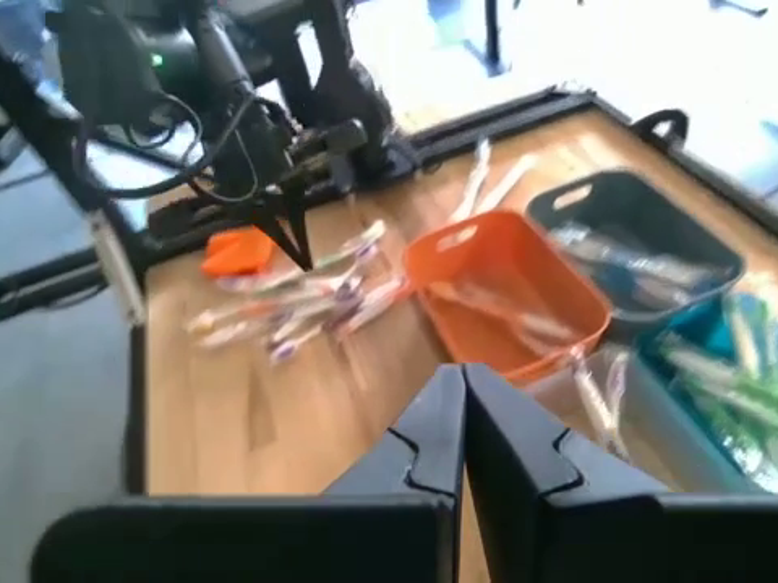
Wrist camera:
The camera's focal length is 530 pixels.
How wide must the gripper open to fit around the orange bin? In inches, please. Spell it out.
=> Six inches
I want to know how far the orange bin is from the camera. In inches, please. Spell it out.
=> Twenty-four inches
